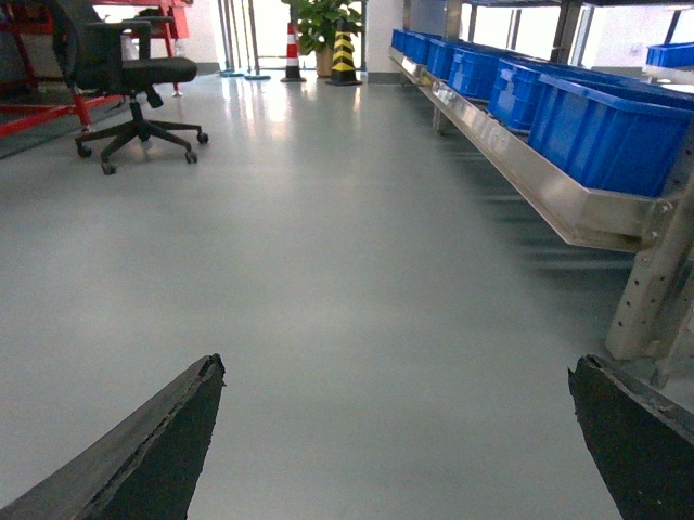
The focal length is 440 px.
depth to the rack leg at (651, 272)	78.6cm
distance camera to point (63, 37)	185.4cm
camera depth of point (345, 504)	66.0cm
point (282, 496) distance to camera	66.9cm
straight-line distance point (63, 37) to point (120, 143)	46.8cm
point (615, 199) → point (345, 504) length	69.2cm
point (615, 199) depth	76.8cm
